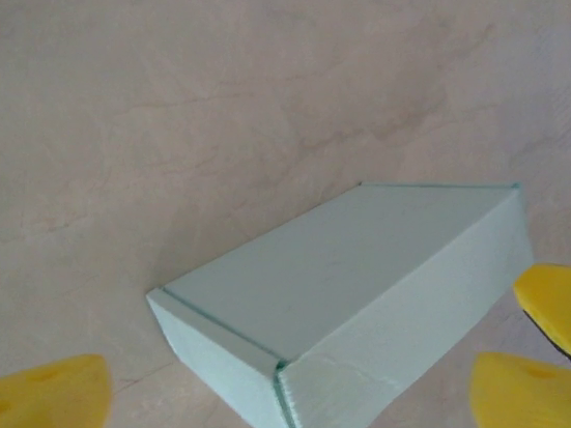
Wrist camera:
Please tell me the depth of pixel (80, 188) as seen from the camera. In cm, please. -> approximately 17.1cm
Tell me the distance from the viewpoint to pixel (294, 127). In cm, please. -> approximately 23.6cm
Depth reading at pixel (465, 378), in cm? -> approximately 36.5cm
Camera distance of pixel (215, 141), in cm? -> approximately 20.7cm
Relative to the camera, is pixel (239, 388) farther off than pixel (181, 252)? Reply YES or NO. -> NO
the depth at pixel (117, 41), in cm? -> approximately 17.7cm
